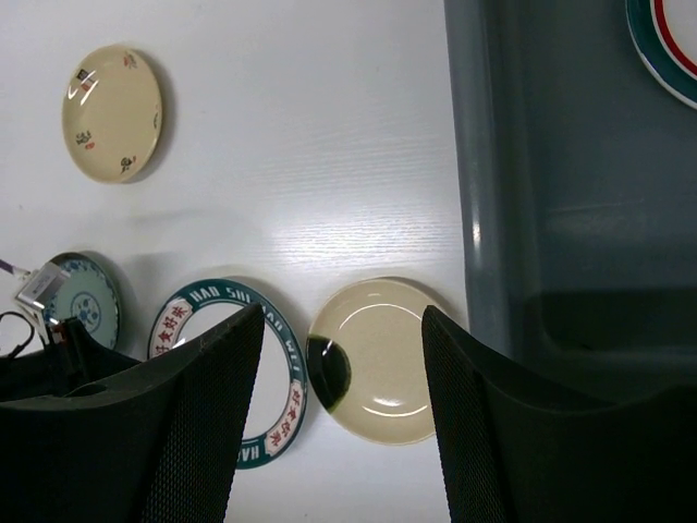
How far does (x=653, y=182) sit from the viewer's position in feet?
1.023

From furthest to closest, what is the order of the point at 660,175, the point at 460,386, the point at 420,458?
the point at 420,458
the point at 660,175
the point at 460,386

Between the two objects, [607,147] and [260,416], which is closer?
[607,147]

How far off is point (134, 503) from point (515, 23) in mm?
385

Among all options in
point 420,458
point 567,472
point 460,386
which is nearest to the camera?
point 567,472

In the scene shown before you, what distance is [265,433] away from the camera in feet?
1.462

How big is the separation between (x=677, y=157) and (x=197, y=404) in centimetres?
35.7

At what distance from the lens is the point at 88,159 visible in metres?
0.502

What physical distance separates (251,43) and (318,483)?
44.7 centimetres

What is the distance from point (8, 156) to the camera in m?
0.562

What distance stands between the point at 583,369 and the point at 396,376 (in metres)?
0.153

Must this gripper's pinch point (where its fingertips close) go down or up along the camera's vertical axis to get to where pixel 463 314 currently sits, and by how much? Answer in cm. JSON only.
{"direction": "down", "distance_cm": 2.9}

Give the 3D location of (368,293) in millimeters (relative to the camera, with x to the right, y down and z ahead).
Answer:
(9, 32, 392)

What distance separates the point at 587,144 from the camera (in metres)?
0.325

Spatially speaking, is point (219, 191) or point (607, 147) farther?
point (219, 191)

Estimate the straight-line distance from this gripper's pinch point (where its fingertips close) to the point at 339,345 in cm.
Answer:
26.6

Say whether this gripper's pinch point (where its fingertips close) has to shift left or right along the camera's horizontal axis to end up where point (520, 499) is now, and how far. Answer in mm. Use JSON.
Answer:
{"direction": "right", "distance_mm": 30}

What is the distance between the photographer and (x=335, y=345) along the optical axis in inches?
16.08

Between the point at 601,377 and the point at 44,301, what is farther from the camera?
the point at 44,301

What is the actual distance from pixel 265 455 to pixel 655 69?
47.4 cm

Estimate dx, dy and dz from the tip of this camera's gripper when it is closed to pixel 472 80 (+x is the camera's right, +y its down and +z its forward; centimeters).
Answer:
(6.4, -11.1, 6.9)

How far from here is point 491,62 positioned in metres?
0.222

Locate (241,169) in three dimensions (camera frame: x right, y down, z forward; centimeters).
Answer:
(-11.9, -9.1, 43.6)

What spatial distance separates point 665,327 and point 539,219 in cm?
12.1

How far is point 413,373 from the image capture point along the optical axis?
381mm

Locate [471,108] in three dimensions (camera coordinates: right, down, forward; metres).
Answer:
(0.058, -0.077, 0.219)

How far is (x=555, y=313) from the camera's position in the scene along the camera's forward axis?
34.1 centimetres
